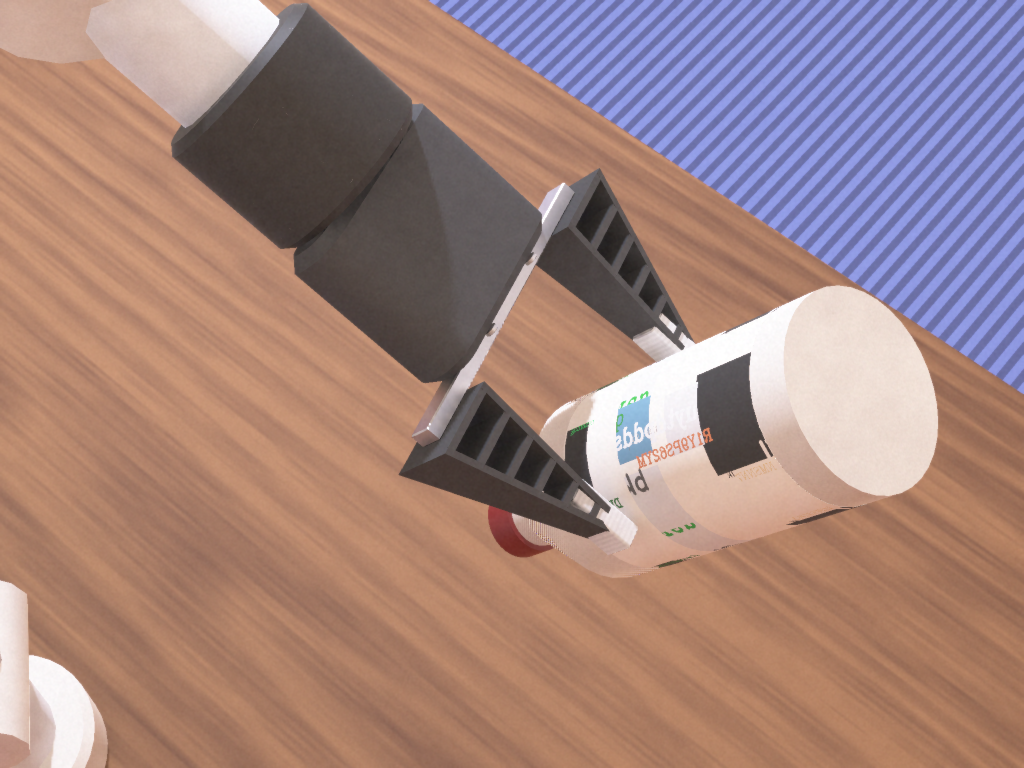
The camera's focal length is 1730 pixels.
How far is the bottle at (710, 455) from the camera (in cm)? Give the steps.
Actual size ≈ 6.7 cm
Endpoints: (678, 353), (739, 543)
Apparent size = √((739 - 678)² + (543 - 353)²) = 200 px
Depth = focal length × actual size / apparent size = 1730 × 6.7 / 200 = 58.0 cm
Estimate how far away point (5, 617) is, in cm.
69.3
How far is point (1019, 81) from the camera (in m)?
2.017
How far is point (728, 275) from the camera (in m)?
0.916
